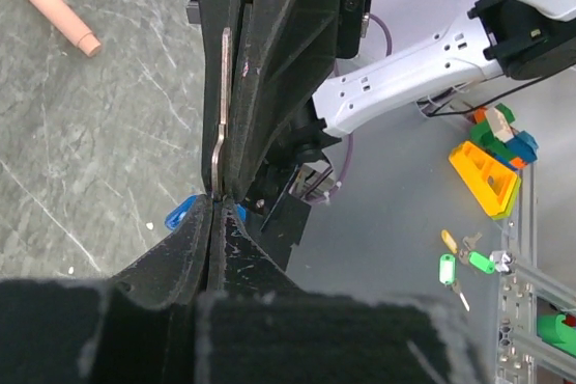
Question: need width of the yellow block at <491, 181>
A rough figure will do. Write numbers in words.
Answer: Eight centimetres

Question: Can you estimate how long the yellow block at <491, 181> is? A rough figure will do. Write numbers in words.
Answer: Thirteen centimetres

Question: In the actual world, the yellow block at <491, 181> is how far from the key at <470, 240>? A rough figure will do. Write numbers in words.
Answer: Twelve centimetres

